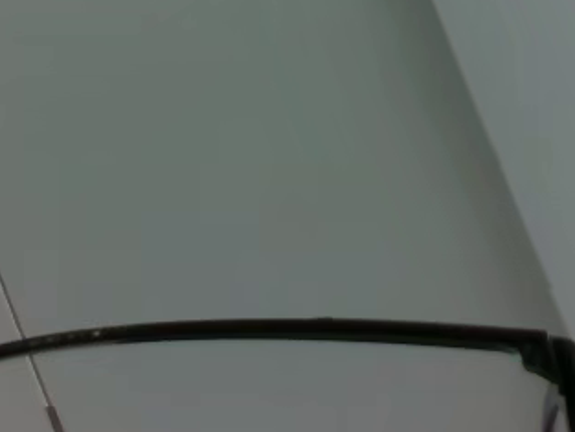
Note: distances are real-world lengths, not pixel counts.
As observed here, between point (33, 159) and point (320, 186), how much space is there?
20.5 cm

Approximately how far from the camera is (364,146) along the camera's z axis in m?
0.816

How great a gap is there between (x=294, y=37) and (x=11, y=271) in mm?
256

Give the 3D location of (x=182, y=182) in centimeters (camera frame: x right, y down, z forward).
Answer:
(-7.3, -2.3, 77.1)

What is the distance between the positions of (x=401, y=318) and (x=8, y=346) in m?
0.283

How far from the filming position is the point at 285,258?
79.8 centimetres

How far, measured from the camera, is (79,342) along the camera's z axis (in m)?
0.749

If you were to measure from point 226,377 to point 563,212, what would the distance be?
0.897 feet

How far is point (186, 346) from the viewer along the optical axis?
0.775m

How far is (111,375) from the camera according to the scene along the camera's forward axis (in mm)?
761

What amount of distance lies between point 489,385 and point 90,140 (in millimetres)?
354

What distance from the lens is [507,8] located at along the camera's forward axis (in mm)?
771

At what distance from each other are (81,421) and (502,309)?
12.80 inches

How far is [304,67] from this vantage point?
798 mm

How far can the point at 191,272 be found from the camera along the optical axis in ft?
2.545

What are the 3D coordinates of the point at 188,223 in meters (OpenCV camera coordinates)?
(-0.069, 0.005, 0.773)

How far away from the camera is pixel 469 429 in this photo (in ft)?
2.796

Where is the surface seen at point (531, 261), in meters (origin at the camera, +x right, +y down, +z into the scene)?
(0.188, 0.035, 0.867)
